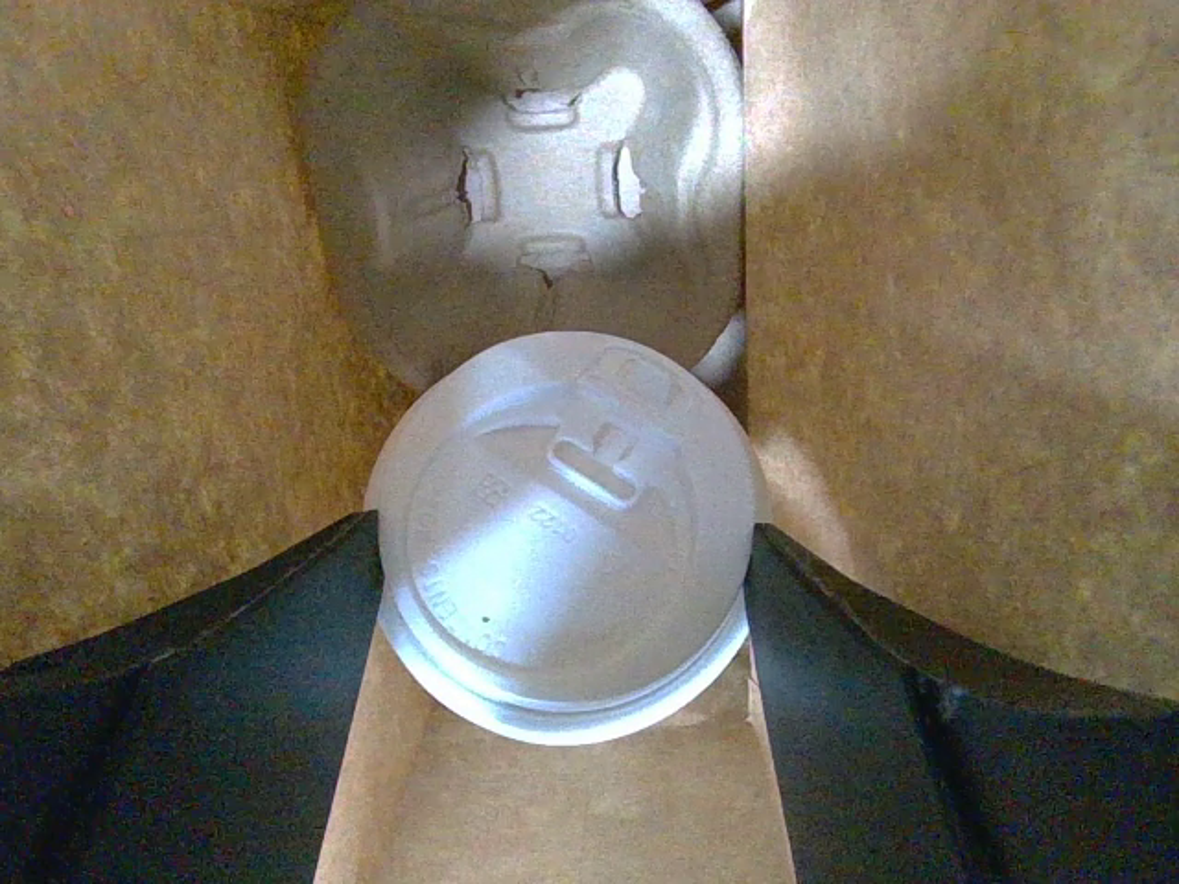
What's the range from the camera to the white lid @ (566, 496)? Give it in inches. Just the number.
5.1
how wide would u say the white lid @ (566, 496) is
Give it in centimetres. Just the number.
6.9
